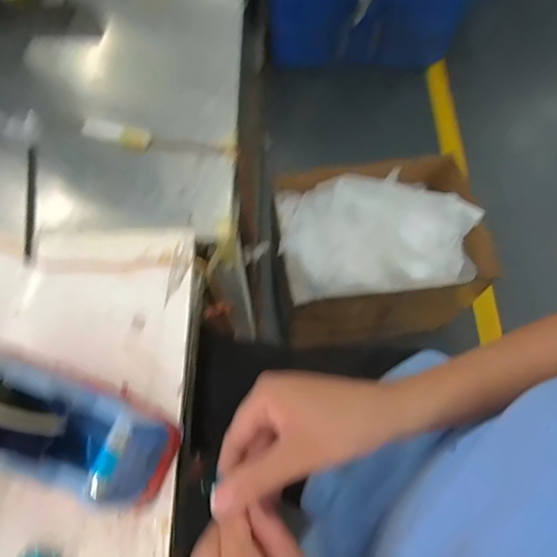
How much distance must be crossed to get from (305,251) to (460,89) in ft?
4.570

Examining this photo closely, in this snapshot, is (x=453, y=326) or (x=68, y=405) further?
(x=453, y=326)

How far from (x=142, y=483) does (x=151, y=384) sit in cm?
9.5

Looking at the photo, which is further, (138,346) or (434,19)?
(434,19)

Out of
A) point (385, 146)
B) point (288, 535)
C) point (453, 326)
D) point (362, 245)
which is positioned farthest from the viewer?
point (385, 146)

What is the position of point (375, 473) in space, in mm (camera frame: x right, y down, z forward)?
(94, 188, 416)

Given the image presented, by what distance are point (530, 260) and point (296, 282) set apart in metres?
1.941

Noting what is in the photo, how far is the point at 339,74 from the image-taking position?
1.396 meters

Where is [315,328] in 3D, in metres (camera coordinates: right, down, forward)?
(0.083, 0.112, 0.963)

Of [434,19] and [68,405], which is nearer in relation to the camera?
[68,405]

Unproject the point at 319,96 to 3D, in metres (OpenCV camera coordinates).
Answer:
(0.138, -0.611, 1.441)

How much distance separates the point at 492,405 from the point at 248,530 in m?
0.192

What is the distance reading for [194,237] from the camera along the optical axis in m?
0.438

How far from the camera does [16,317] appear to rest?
1.336 ft

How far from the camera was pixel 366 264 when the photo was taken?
0.879 meters

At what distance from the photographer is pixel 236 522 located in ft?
0.942

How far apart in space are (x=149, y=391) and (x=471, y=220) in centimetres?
73.3

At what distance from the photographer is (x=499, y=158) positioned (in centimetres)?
202.3

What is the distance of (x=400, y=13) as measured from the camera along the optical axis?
1.501 metres

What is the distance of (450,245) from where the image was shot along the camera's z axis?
875mm

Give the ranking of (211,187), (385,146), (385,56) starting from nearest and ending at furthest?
(211,187)
(385,146)
(385,56)

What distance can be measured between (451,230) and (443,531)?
0.706m

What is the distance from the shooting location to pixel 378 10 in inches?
59.14
